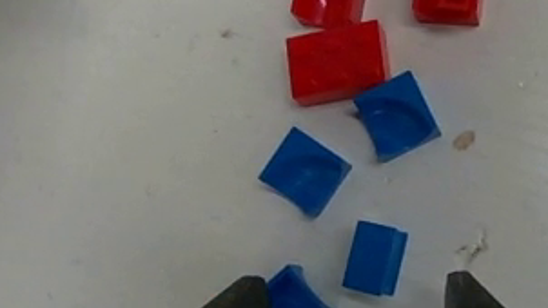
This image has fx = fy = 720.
Operator: Should a rope on the blue tile at (380, 245) be pulled rightwards to centre it in the frame?
Robot: No.
Operator: If the items were listed from top to bottom as they appear in the image, would the small blue brick at (307, 173) come before the blue tile at (380, 245)?
Robot: Yes.
Operator: If the goal is to get the blue tile at (380, 245) nearer the photo's vertical midline, should I tap its right or left side?
Robot: Right.
